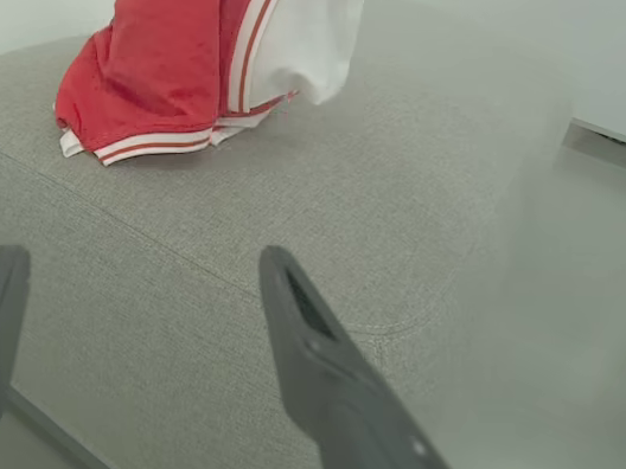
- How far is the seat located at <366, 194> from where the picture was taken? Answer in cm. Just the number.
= 49.7
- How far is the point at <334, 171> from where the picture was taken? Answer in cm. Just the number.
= 51.0
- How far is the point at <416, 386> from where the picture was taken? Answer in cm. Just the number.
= 40.5
